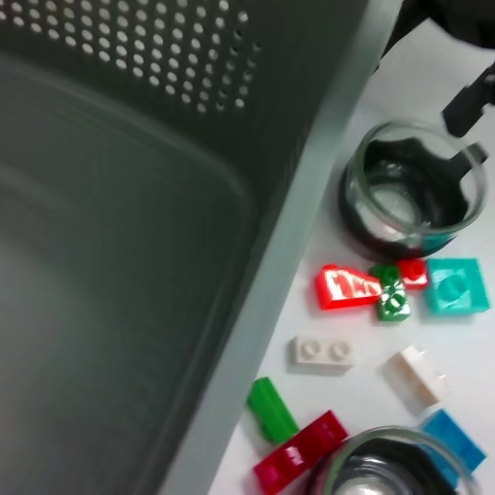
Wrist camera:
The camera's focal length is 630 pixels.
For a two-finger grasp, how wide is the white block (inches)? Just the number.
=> 0.6
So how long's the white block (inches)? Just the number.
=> 1.2
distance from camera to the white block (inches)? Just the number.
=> 12.9
